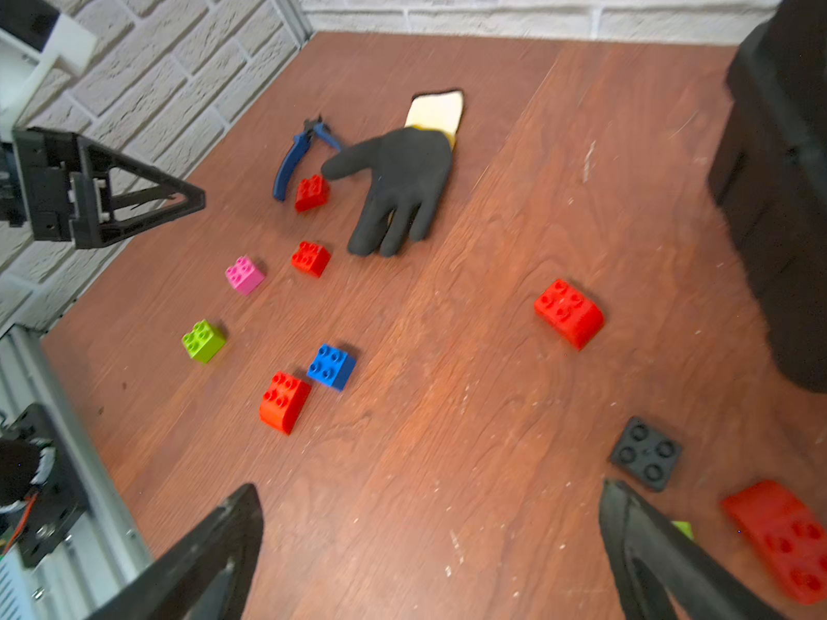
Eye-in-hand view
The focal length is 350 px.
Seen from the camera, the lime green brick located at (204, 341) lies at a depth of 15.4 inches.
Relative to the jaws, the side-to-side position of the blue brick located at (332, 367) is 3.8 inches to the left.
The lateral offset of the lime green brick located at (204, 341) from the gripper fingertips is 10.2 inches to the left.
